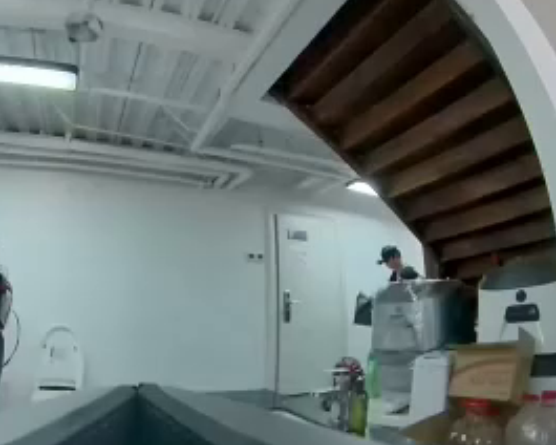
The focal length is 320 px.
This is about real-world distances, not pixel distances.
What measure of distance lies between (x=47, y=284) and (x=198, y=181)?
1864 mm

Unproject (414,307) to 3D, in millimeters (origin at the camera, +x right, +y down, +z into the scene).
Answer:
(867, 509, 2040)

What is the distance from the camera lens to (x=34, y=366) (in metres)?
1.944

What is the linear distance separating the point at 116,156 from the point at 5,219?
1.215 meters

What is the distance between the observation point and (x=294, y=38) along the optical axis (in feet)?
5.853

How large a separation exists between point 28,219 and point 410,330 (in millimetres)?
3133

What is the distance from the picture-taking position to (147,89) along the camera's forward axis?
227.3 centimetres

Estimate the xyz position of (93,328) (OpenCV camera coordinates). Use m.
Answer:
(-1.557, 0.963, 2.346)

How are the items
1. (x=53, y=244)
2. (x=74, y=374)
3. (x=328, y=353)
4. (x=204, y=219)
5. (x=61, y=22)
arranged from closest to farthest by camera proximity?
1. (x=61, y=22)
2. (x=74, y=374)
3. (x=53, y=244)
4. (x=204, y=219)
5. (x=328, y=353)

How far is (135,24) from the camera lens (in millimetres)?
1509

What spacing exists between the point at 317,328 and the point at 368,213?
6.123ft

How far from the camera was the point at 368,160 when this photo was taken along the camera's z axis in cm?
262.8

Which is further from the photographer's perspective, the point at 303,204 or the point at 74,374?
the point at 303,204

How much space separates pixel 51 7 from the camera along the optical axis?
4.012ft

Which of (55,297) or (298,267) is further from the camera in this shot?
(298,267)

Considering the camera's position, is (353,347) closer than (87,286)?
No

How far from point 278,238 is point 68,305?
2403mm

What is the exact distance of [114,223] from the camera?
2.721m

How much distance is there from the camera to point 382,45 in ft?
6.297

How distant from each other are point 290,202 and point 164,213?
1.615 meters

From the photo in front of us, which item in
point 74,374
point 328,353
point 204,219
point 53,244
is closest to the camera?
point 74,374

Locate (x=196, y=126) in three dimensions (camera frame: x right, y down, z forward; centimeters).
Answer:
(-71.9, -90.2, 283.8)

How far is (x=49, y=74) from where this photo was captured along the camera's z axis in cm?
142.1
